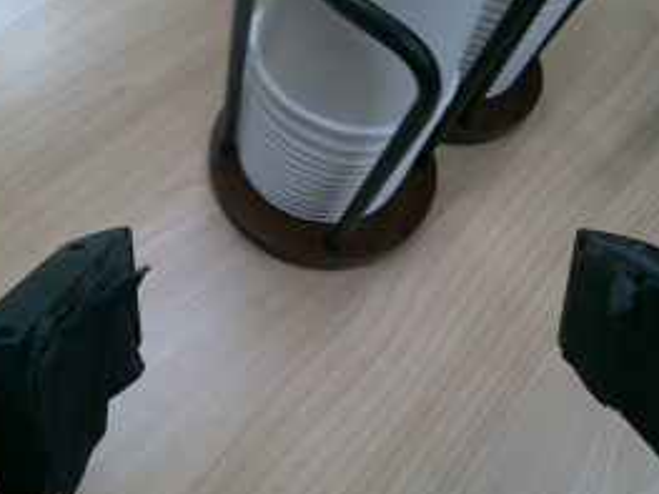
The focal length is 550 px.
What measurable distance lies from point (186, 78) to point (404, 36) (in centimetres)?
17.2

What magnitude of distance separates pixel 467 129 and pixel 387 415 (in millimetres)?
148

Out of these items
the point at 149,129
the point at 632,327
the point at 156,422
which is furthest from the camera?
the point at 149,129

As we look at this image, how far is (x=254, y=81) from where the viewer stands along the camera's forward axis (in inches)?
7.50

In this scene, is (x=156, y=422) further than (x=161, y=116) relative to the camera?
No

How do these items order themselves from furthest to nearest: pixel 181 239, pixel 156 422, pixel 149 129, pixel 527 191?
pixel 527 191
pixel 149 129
pixel 181 239
pixel 156 422

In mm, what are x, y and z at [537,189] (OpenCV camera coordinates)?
(106, -29, 286)

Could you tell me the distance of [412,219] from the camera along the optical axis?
249 mm

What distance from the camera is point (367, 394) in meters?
0.222

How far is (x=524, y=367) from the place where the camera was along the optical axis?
0.792ft

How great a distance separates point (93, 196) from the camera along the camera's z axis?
0.767ft

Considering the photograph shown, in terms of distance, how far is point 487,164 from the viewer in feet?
0.938

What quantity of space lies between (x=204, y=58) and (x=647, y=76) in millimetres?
265

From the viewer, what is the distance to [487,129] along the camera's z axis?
28.3 centimetres

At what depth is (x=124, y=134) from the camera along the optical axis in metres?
0.250

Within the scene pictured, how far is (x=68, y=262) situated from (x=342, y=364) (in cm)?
15.8

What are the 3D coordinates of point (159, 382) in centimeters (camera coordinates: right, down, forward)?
(-6.6, 5.3, 20.7)

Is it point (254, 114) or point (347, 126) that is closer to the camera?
point (347, 126)

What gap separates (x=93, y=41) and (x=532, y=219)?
23.8 cm

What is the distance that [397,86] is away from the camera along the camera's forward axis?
0.551 ft

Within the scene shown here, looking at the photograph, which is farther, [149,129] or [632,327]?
[149,129]

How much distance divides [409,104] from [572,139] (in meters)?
0.168

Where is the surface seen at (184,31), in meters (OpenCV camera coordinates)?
(-0.077, -0.114, 0.284)
